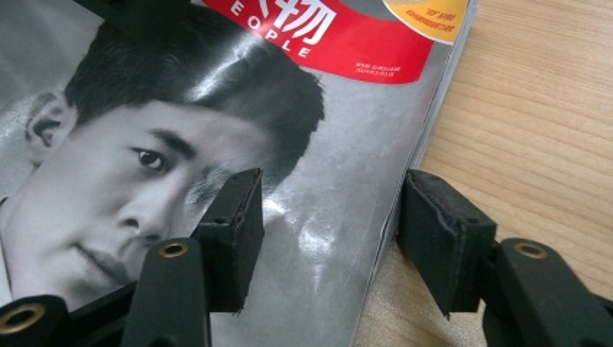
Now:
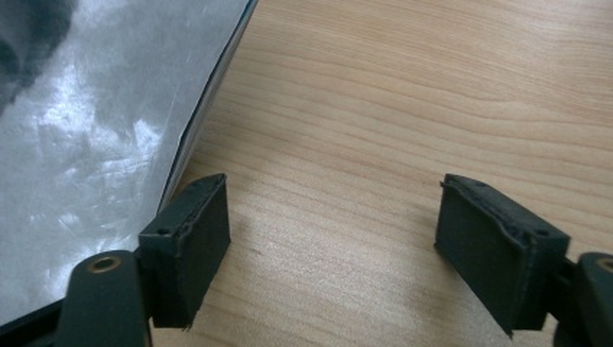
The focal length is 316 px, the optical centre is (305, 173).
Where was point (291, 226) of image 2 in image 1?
hidden
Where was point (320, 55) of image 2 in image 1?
[491, 84]
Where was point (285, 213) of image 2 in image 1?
hidden
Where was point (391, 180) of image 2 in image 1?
[594, 230]
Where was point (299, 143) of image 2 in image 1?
[481, 176]
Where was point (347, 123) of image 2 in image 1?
[532, 160]
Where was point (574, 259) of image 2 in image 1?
on the gripper
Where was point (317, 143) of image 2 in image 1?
[500, 178]
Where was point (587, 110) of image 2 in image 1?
out of view
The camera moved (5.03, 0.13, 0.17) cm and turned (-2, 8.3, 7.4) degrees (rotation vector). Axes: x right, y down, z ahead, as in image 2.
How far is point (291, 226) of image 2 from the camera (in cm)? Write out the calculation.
Same point in image 1: hidden, so can't triangulate
Estimated depth ≈ 10.8 cm
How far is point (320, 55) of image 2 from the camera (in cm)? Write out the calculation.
Same point in image 1: (491, 84)
Lens distortion: small
With the camera's turn undone = (491, 84) rotated by (2, -8.3, -7.4) degrees = (423, 59)
Parallax in x = 423 - 320 = 103 px
Pixels from centre = 423 - 305 = 118 px
Depth = (focal length × move right - pixels from centre × move ahead) / parallax = (316 × 5.03 - 118 × 0.17) / 103 = (1589.48 - 20.06) / 103 = 1569.42 / 103 = 15.2 cm
